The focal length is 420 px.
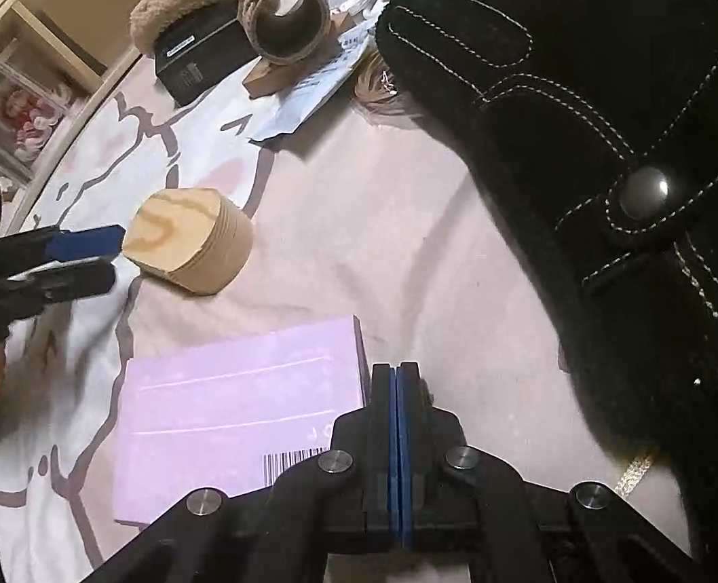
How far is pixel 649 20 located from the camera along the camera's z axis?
0.219ft

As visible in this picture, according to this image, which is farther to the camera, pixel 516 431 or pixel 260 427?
pixel 260 427

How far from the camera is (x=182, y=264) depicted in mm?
158

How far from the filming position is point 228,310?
0.511ft

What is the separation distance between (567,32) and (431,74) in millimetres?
51

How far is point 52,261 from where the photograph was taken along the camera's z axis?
0.222 metres

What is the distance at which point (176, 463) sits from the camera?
0.385 ft

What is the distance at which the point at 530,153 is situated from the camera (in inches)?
3.86

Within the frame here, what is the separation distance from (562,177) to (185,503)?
0.355 feet

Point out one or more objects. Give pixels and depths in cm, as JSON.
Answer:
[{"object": "wooden block", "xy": [191, 238], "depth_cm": 16.3}, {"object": "lilac notepad", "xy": [232, 415], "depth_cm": 12.1}, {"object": "black glove", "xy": [693, 130], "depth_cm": 5.7}]

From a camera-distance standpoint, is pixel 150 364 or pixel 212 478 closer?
pixel 212 478

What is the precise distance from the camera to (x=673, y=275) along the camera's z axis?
5.9cm

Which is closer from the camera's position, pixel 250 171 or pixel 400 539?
pixel 400 539

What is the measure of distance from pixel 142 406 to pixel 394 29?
17.1 centimetres

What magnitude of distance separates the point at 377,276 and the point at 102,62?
95.5 cm

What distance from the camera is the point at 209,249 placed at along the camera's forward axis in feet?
0.521

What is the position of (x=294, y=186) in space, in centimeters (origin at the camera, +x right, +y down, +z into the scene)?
(-2.8, -4.4, 17.3)

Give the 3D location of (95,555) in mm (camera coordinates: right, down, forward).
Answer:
(-117, 116, 128)
